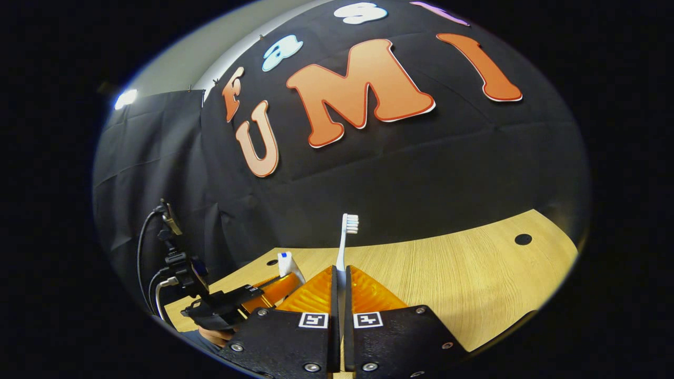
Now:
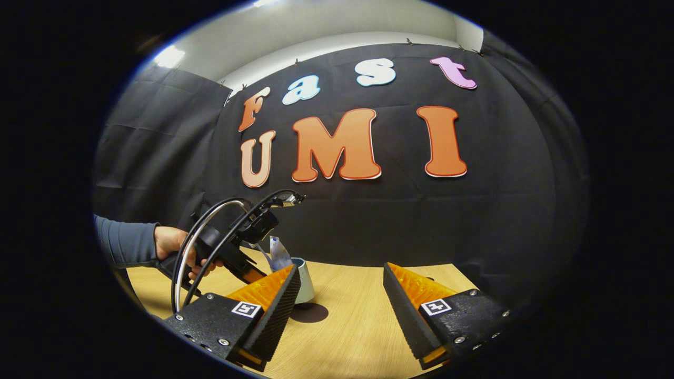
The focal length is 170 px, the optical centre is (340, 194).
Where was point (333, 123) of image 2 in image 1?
[339, 63]
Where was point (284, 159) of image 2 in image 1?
[291, 127]
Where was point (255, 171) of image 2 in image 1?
[261, 156]
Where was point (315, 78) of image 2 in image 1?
[290, 36]
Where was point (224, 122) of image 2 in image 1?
[209, 121]
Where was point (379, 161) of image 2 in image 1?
[425, 89]
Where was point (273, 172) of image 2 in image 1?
[283, 147]
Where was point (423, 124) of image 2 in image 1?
[453, 48]
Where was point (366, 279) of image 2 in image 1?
[459, 256]
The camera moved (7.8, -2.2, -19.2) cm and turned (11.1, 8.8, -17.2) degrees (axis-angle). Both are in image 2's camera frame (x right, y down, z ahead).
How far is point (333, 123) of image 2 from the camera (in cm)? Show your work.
Match in image 1: (339, 63)
Lens distortion: too large to triangulate
Estimated depth ≈ 60.1 cm
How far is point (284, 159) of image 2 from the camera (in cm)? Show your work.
Match in image 1: (291, 127)
Lens distortion: too large to triangulate
Estimated depth ≈ 69.0 cm
